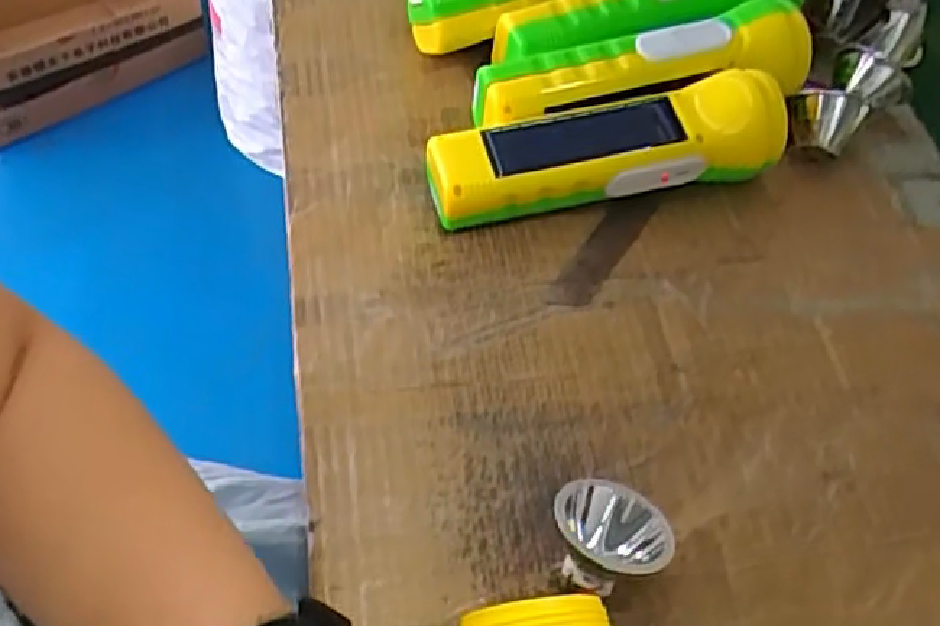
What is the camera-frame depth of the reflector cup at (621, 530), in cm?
33.2
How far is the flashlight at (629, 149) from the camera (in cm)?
42.4
